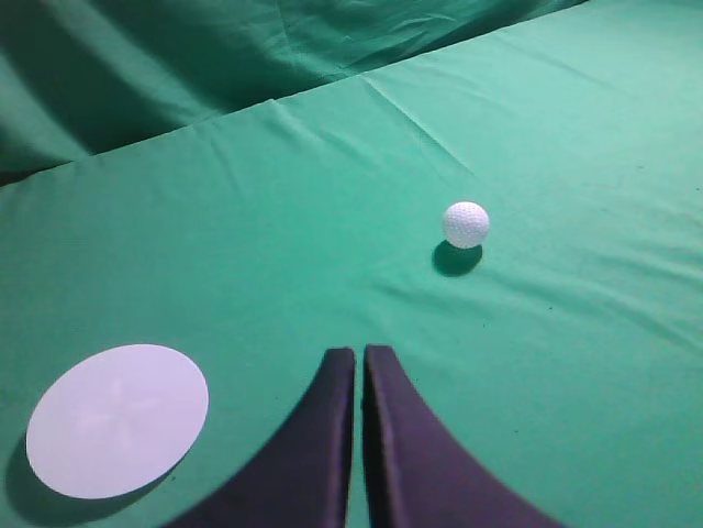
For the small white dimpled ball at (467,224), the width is 3.8 cm.
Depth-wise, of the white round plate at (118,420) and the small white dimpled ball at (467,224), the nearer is the white round plate.
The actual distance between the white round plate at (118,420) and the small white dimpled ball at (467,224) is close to 30.1 cm.
